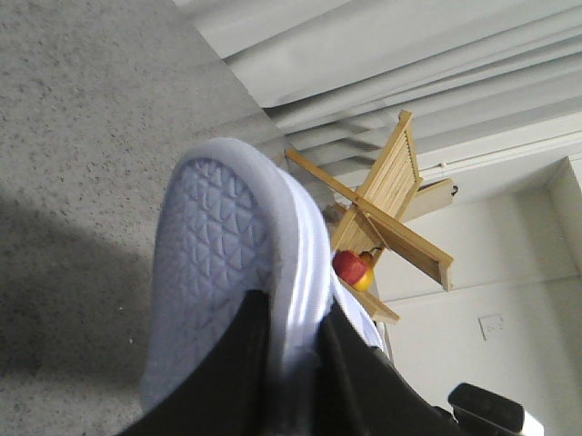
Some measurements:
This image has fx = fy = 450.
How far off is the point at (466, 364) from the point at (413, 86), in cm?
118.2 centimetres
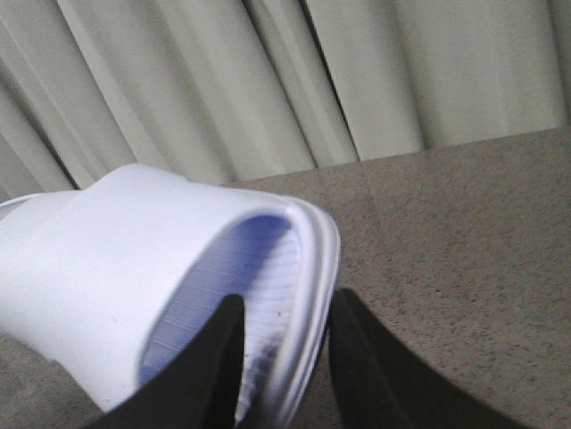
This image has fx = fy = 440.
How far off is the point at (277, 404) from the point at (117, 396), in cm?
4.8 centimetres
